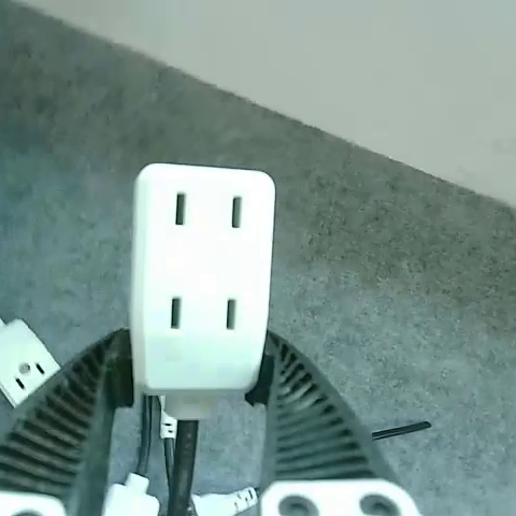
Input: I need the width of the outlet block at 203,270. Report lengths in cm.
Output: 3.2 cm
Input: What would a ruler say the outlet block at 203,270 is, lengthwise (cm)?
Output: 5.2 cm
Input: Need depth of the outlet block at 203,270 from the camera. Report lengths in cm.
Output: 11.1 cm
